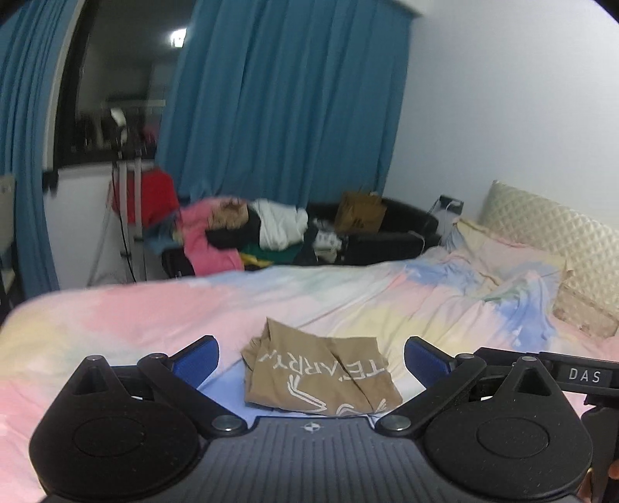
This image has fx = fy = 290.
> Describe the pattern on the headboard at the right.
It has a quilted diamond pattern.
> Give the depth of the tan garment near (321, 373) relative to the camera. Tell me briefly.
Looks like 0.50 m.
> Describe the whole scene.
A black two-jawed gripper with blue pads reaches over a bed, where a folded brown cloth-like item with white print lies on the covers. Behind the bed are a heap of clothes, a cardboard box on a black seat, and tall blue curtains beside a dark window.
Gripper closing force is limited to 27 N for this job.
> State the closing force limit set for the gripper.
The closing force limit is 27 N.
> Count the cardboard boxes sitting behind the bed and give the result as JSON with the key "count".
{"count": 1}
